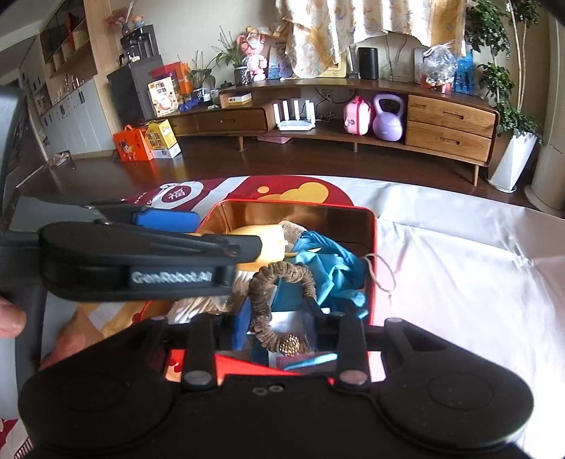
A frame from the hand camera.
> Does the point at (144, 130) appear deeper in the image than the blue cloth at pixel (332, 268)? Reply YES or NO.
YES.
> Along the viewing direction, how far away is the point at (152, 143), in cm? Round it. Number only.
187
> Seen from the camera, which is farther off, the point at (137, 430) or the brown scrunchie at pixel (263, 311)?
brown scrunchie at pixel (263, 311)
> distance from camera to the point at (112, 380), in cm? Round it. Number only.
5
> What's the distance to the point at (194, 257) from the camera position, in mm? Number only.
108
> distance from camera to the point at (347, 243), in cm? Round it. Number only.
29
